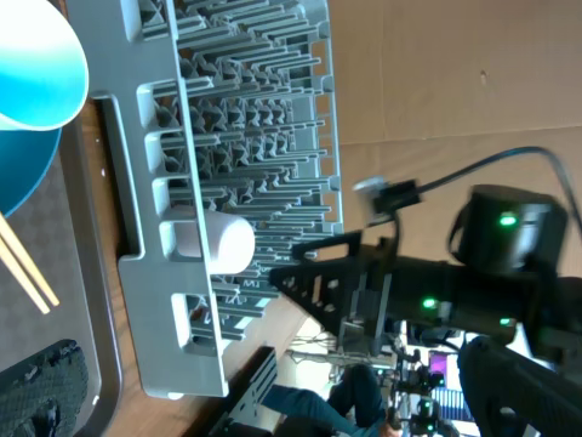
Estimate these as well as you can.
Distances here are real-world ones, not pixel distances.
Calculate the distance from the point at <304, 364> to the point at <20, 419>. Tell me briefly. Best guess: 135.0 inches.
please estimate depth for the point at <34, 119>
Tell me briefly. It's roughly 8.8 inches from the lens.
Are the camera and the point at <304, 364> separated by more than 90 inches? Yep
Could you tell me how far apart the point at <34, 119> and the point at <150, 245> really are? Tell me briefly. That's roughly 6.3 inches.
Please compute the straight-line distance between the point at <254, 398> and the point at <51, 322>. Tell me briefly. Roughly 15.0 inches in a straight line.
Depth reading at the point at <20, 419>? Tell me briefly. It's about 2.7 inches away.
